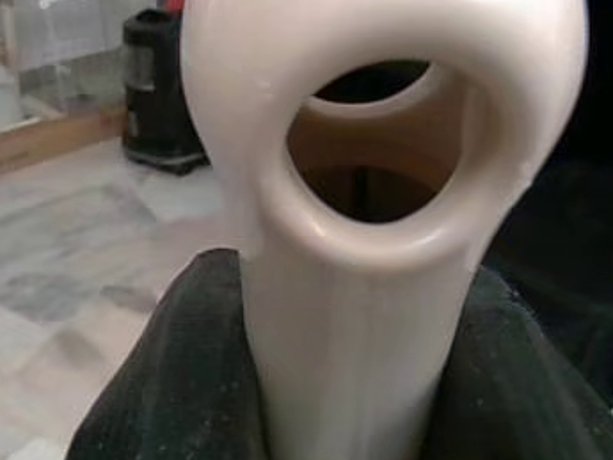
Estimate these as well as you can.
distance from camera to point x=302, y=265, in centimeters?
6.0 cm
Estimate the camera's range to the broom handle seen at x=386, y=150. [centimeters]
7.1 cm
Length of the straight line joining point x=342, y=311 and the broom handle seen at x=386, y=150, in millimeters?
18 mm
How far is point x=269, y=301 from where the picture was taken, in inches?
2.5 in
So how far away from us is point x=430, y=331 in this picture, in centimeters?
6.5 cm
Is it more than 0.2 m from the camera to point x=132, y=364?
No
